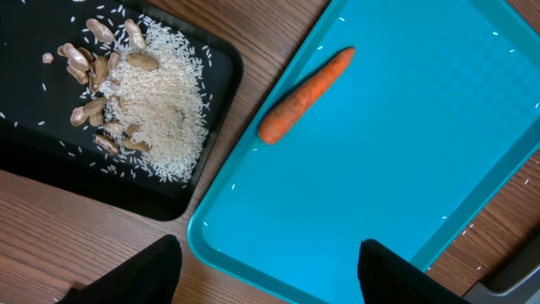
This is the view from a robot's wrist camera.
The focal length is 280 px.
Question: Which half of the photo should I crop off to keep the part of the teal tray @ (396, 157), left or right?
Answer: left

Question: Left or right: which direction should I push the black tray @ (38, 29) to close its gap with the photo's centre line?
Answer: right

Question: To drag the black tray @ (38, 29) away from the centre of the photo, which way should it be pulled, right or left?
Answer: left

